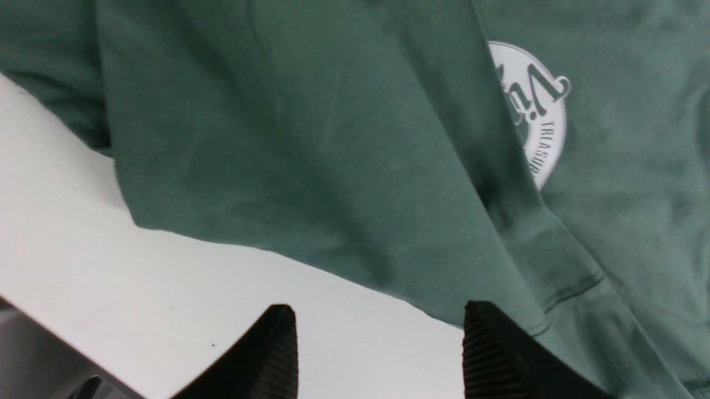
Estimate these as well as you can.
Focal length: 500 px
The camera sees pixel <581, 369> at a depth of ten inches.
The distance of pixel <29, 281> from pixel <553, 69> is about ten inches.
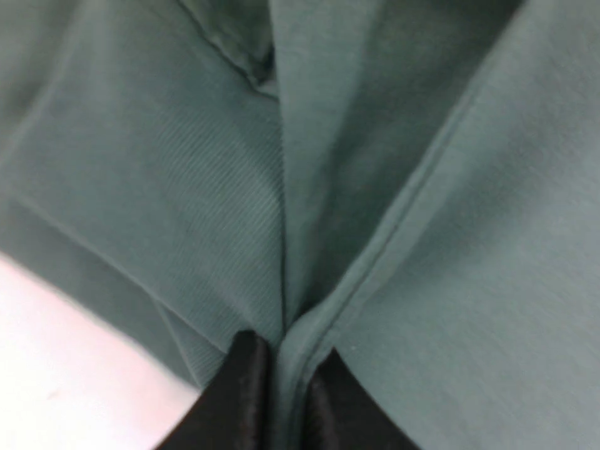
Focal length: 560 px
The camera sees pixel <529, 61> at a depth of five inches.
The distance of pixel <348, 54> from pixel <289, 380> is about three inches.
